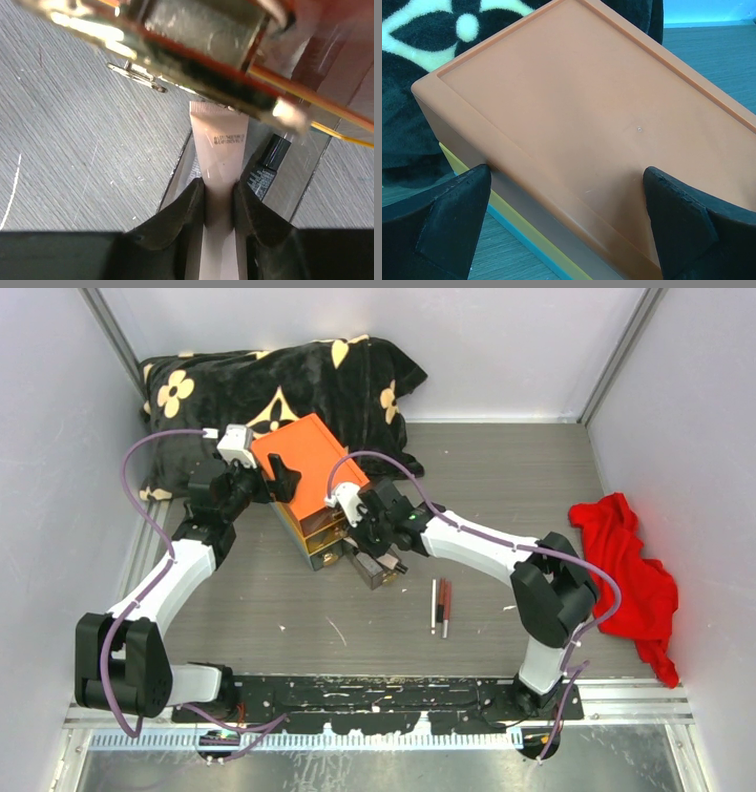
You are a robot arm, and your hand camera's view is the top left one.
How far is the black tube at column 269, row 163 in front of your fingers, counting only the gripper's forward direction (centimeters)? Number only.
5.0
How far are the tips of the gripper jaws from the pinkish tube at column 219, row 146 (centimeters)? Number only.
3.2
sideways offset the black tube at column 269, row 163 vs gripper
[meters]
right: 0.039
